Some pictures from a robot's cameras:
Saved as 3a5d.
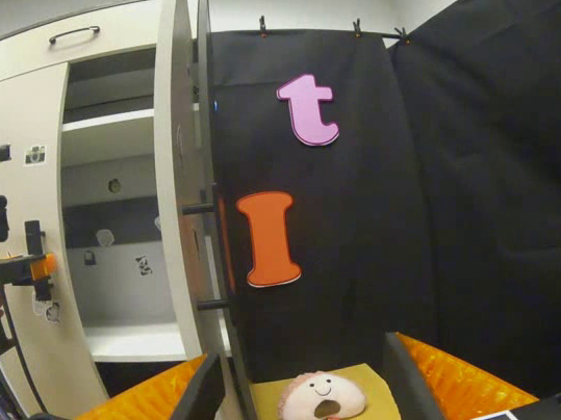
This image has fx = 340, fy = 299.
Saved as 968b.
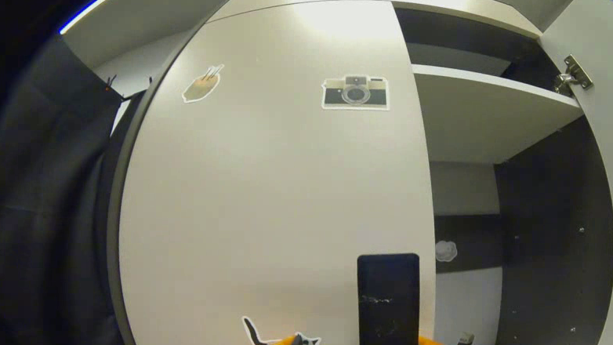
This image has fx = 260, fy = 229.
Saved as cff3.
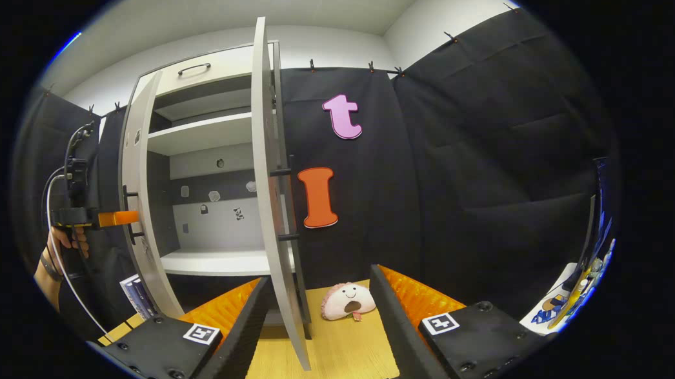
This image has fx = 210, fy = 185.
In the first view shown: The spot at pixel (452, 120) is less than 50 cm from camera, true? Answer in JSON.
{"value": false}

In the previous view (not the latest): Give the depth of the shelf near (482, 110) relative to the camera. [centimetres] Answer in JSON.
{"value_cm": 22.9}

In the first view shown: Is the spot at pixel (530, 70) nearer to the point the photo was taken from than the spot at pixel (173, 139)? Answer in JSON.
{"value": false}

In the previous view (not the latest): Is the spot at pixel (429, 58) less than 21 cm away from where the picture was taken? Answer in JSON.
{"value": false}

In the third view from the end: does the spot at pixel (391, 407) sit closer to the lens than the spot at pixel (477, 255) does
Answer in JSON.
{"value": true}

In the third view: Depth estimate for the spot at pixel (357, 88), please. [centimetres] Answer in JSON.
{"value_cm": 97.0}

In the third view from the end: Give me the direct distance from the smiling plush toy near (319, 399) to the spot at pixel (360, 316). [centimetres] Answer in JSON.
{"value_cm": 36.1}

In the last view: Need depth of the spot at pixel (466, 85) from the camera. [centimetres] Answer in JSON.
{"value_cm": 61.7}

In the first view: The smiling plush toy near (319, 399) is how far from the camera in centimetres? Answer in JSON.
{"value_cm": 63.0}

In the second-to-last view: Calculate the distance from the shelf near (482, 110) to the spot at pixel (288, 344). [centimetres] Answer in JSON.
{"value_cm": 31.4}

